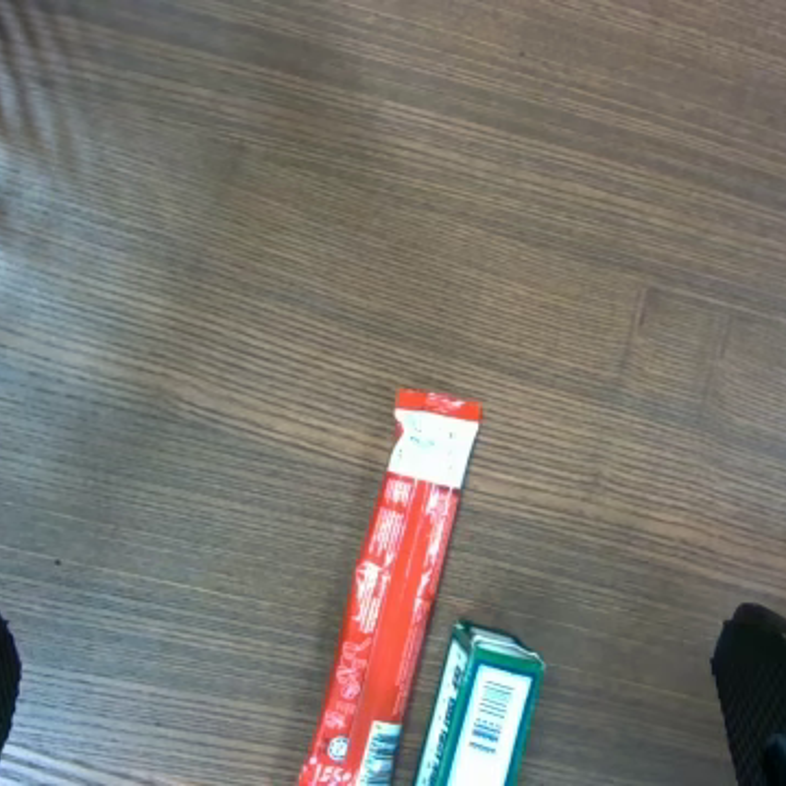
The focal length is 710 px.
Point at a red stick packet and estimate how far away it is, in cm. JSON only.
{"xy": [439, 422], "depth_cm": 25.3}
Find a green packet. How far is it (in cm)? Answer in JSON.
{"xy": [492, 669], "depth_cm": 22.4}
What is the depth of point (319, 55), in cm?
26.8
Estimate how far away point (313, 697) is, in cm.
24.8
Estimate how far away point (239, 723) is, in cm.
24.5
